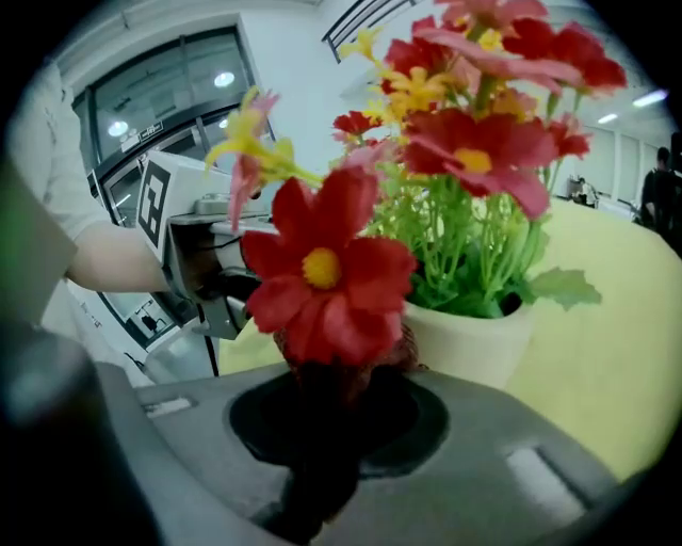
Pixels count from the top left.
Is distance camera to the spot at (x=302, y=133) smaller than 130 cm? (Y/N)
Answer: N.
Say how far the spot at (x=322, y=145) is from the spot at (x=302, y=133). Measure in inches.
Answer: 13.6 in.
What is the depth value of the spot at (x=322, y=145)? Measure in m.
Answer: 2.013 m.
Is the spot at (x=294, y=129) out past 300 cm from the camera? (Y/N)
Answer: N.
